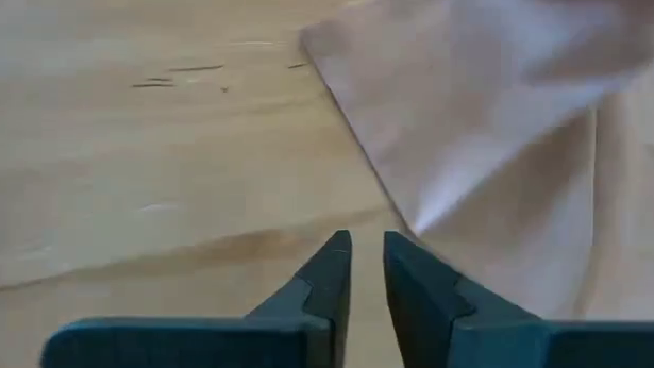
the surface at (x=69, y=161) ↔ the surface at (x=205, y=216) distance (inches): 2
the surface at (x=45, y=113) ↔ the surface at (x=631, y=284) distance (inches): 13
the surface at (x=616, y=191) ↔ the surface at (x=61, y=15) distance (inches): 12
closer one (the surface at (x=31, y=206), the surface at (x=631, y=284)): surface at (x=31, y=206)
